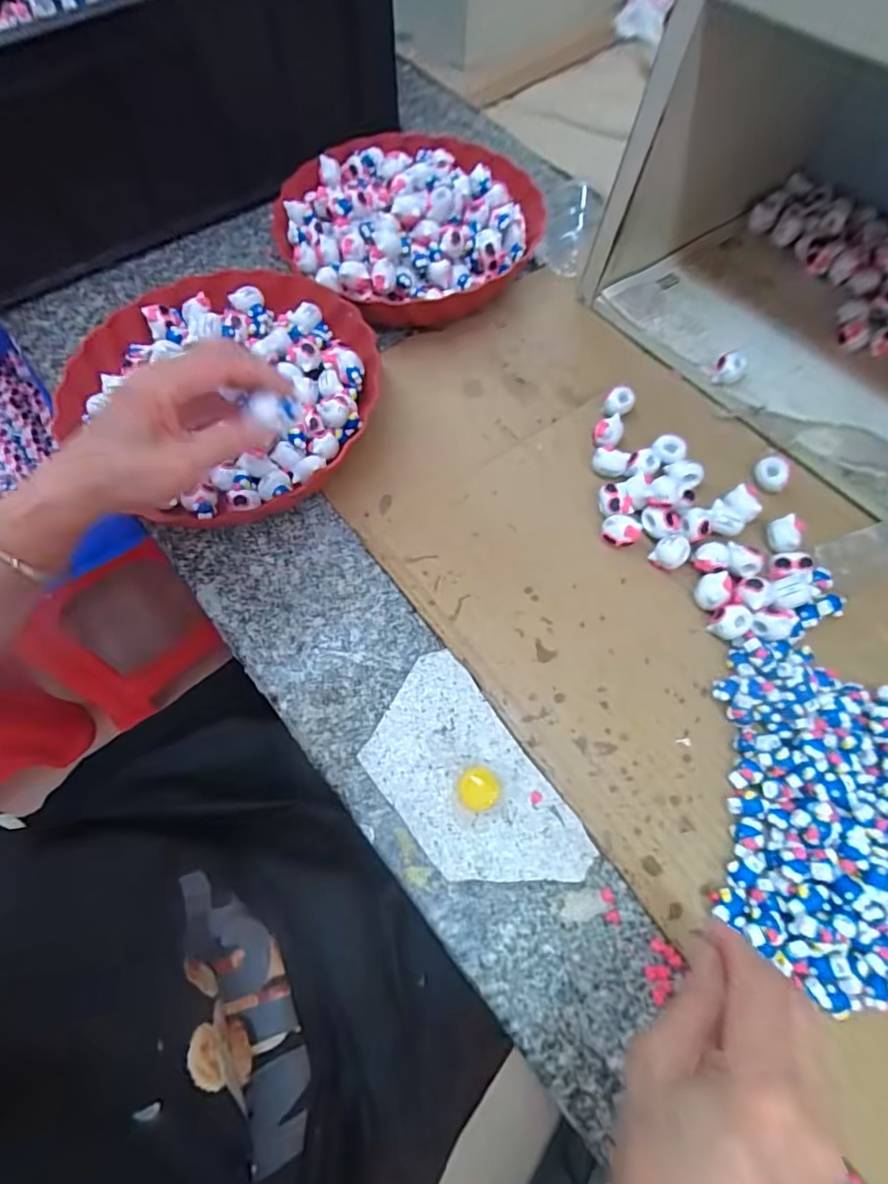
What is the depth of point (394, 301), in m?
0.478
